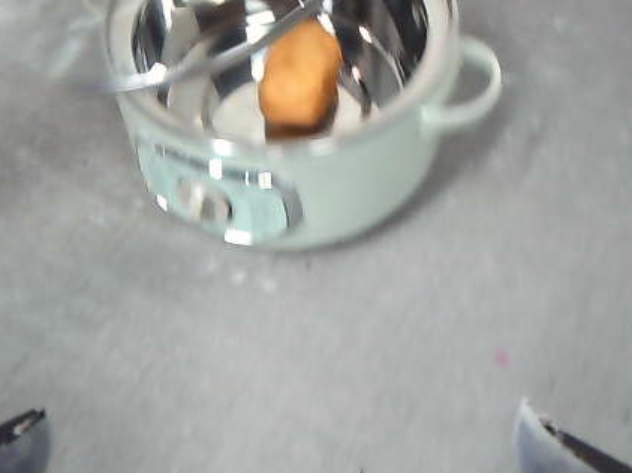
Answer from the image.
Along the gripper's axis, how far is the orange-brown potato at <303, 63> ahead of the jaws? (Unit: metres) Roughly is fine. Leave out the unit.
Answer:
0.39
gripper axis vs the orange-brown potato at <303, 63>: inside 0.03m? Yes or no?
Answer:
no
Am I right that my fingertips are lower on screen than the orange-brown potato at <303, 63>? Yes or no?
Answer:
yes
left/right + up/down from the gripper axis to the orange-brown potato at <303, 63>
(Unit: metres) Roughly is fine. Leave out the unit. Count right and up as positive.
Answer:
0.01, 0.05
